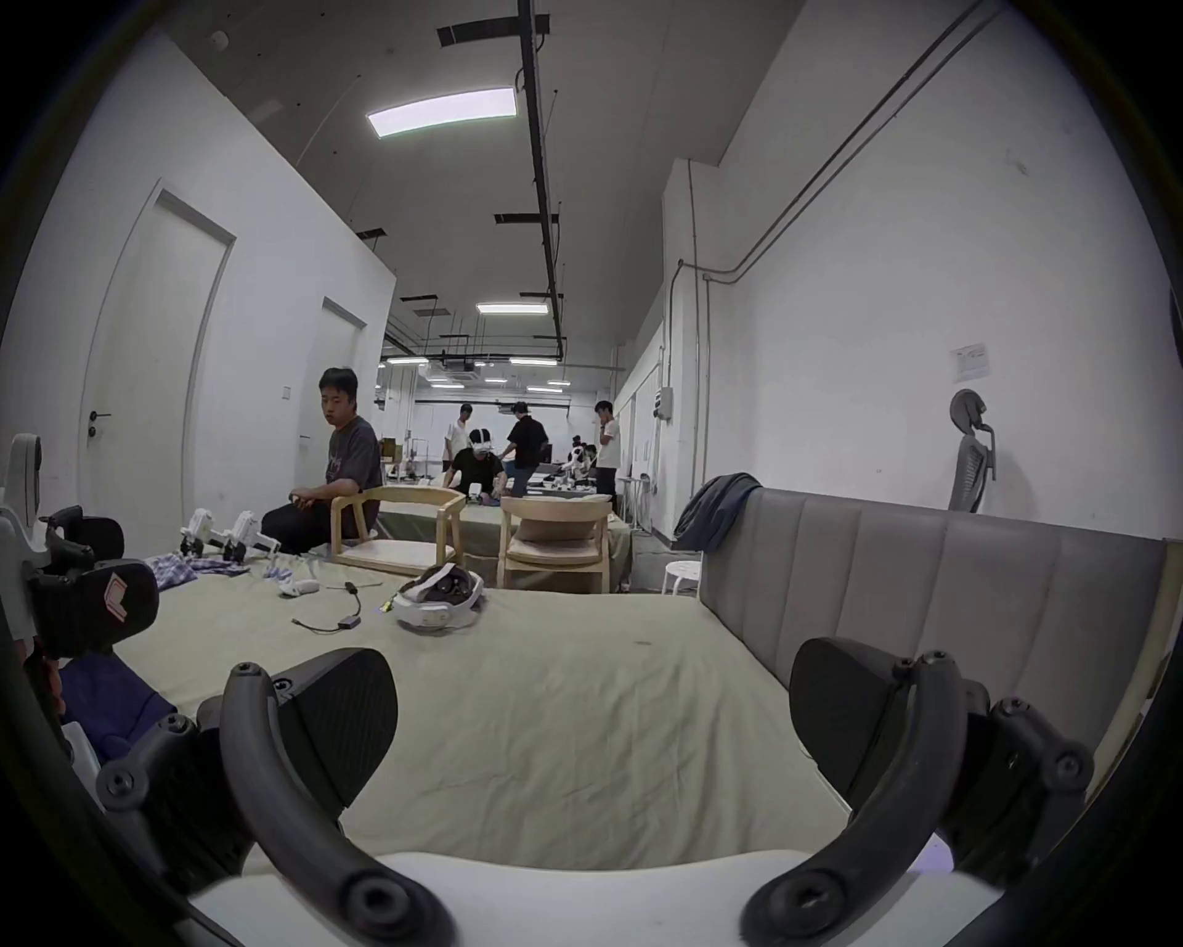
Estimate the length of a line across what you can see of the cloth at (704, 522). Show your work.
Physical size: about 25.3 cm
Edges: (685, 550), (738, 473)
Size in pixels = sqrt((738 - 685)^2 + (550 - 473)^2) = 93 px
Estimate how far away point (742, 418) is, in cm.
354.4
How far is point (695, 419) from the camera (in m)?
3.731
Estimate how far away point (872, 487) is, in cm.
168.2
